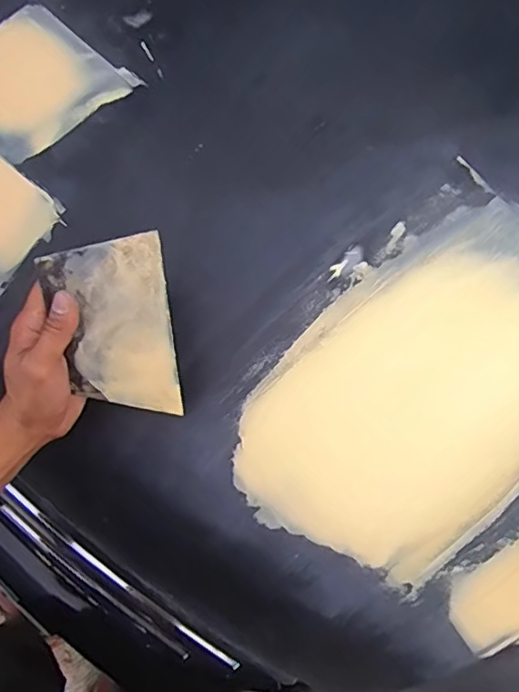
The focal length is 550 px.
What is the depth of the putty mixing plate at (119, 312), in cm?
42.9
